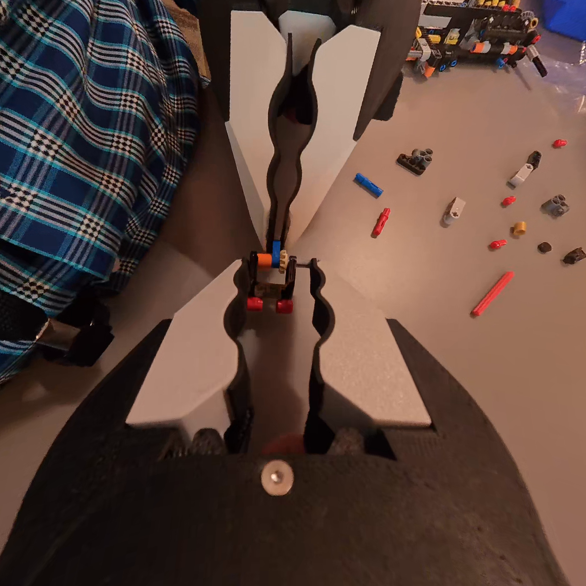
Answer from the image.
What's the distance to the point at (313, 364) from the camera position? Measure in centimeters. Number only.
7.8
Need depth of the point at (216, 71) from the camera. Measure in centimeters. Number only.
11.7
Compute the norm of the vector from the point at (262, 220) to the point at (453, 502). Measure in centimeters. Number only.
12.4
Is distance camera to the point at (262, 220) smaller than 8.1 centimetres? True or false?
false
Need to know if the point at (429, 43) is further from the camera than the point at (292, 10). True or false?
true
